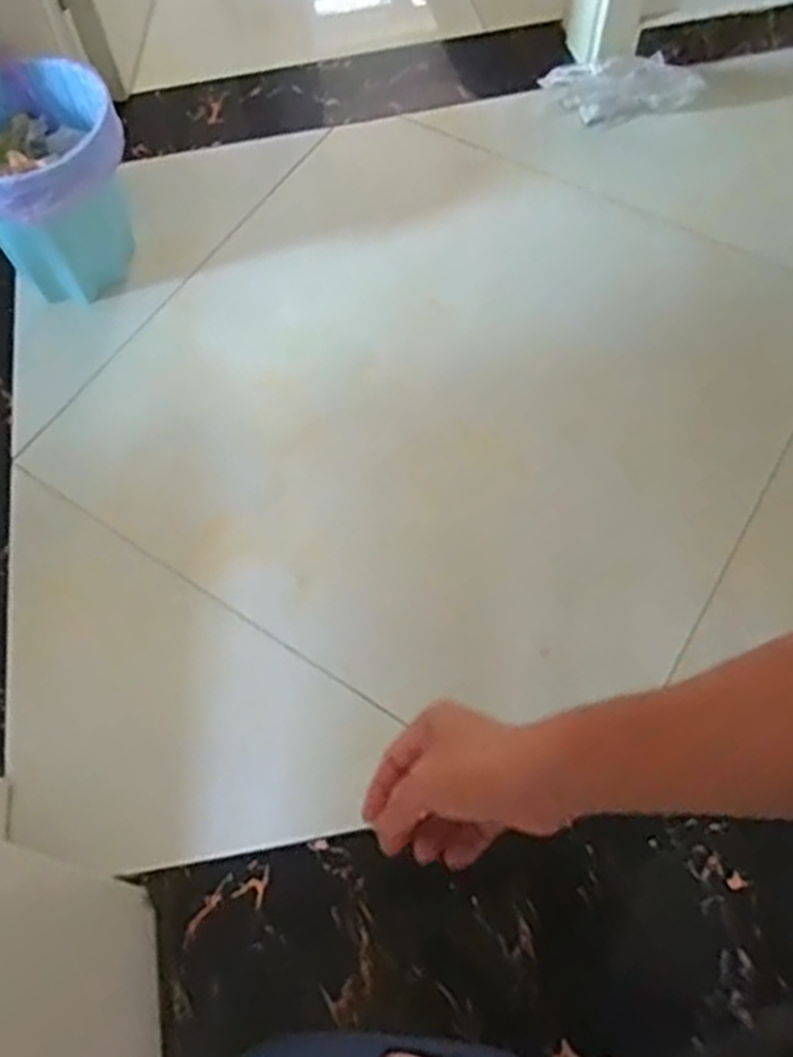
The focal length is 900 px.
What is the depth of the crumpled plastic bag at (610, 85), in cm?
137.5
